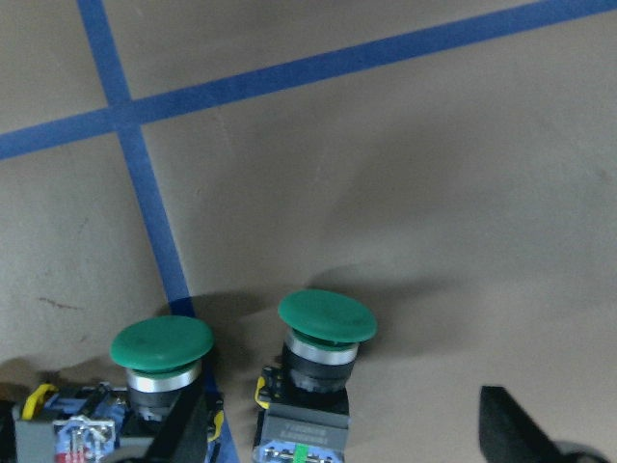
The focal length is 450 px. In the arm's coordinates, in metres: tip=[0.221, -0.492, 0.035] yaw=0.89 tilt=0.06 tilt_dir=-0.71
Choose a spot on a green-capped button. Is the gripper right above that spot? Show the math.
Green-capped button: at (157, 344)
Spot straight below the gripper: (343, 381)
Offset right in the picture: about -0.069 m
Offset up in the picture: about 0.017 m
Picture right, in the arm's axes = (cos(yaw), sin(yaw)) = (cos(0.89), sin(0.89)) = (0.629, 0.777)
Picture up, in the arm's axes = (-sin(yaw), cos(yaw)) = (-0.777, 0.629)
Move = offset right * picture right + offset up * picture up = -0.069 * (0.629, 0.777) + 0.017 * (-0.777, 0.629) = (-0.057, -0.043) m
New position = tip + move = (0.221, -0.492) + (-0.057, -0.043) = (0.164, -0.535) m
Length of the move = sqrt((-0.057)^2 + (-0.043)^2) = 0.071 m
Lined up (within 0.02 m)? 0.071 >= 0.02, so no
